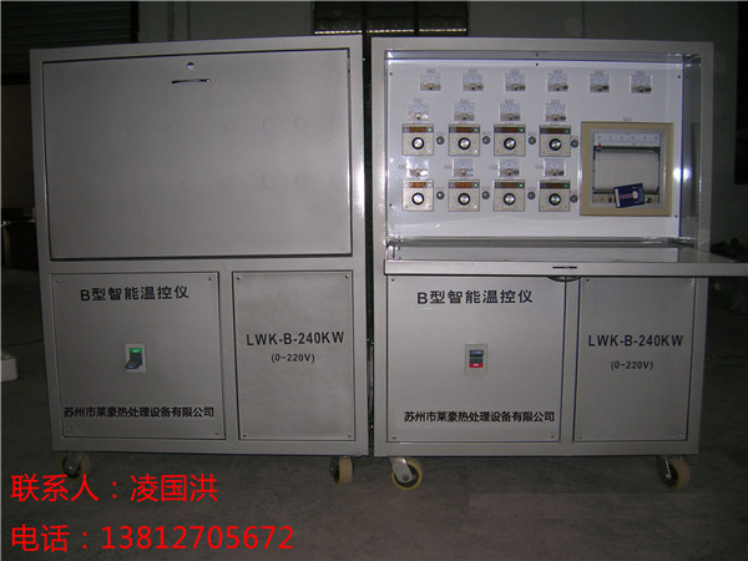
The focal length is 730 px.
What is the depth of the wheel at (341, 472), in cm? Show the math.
Opposite edges: (341, 456), (341, 484)
True size ≈ 9.0 cm
Apparent size = 484 − 456 = 28 px
Depth = focal length × true size ÷ apparent size = 730 × 9.0 ÷ 28 = 234.6 cm
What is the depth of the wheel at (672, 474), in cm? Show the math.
Opposite edges: (674, 456), (674, 489)
True size ≈ 10.3 cm
Apparent size = 489 − 456 = 33 px
Depth = focal length × true size ÷ apparent size = 730 × 10.3 ÷ 33 = 227.8 cm
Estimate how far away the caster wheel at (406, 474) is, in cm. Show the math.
Opposite edges: (390, 474), (423, 474)
True size ≈ 10.4 cm
Apparent size = 423 − 390 = 33 px
Depth = focal length × true size ÷ apparent size = 730 × 10.4 ÷ 33 = 230.1 cm
